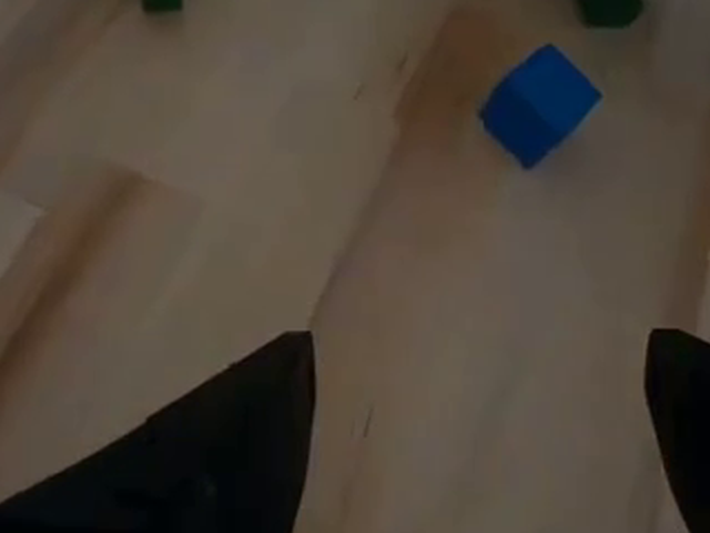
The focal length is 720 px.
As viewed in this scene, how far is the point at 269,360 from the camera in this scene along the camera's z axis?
0.305 ft

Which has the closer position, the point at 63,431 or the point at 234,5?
the point at 63,431

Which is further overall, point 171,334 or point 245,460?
point 171,334

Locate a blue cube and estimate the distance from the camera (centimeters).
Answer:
(540,103), 26.0 centimeters

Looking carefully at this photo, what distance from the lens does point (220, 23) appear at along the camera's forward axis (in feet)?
0.91

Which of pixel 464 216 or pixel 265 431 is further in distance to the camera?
pixel 464 216

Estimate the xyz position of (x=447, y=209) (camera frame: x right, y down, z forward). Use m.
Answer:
(0.035, -0.021, 0.268)

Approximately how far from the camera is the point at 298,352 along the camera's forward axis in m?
0.10

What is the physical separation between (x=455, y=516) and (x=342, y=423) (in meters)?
0.05

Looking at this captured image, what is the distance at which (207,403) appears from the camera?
79mm

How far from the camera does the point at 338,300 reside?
0.812 feet

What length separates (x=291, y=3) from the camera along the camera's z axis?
286mm

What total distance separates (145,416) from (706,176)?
24.3 centimetres

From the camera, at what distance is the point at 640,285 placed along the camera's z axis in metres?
0.27

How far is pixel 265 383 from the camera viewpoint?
3.33 inches

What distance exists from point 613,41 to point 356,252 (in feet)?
0.54

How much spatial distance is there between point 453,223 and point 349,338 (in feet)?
0.20

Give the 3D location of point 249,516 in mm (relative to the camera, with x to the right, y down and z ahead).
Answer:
(-11, 27, 80)
